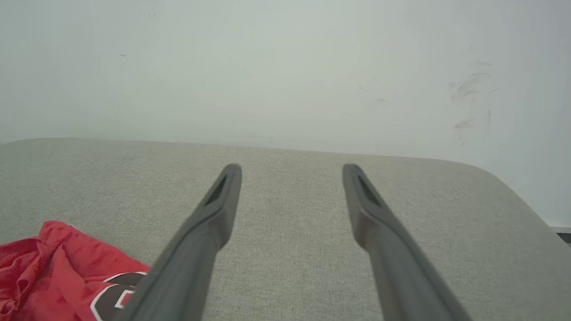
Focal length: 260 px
Question: The point at <437, 243> — depth? (in inches) Digits only.
Answer: 12.0

Question: From where the camera stands, is the point at <174, 1> or the garment at <43, 280> closer?
Answer: garment at <43, 280>

Question: Which of the point at <462, 289> or the point at <123, 64> is the shorter distance from the camera?
Answer: point at <462, 289>

Question: Need the closer of the point at <397, 63> and the point at <43, 314> to the camera.
Answer: point at <43, 314>

Question: What depth would a depth sensor at the camera report for the point at <422, 68>? (in inches) Digits only.
Answer: 22.3

Question: What is the distance between the point at <437, 243> and the garment at <43, 280>, measured point to point? (in inches) Digits only.
Answer: 16.3

Question: How far does the point at <123, 64> sit from the point at <462, 289>? (in inches) Digits only.
Answer: 32.1

Question: Please compute the straight-line distance between the point at <422, 68> and the point at <174, 1>. (in inches) Digits only.
Answer: 23.0

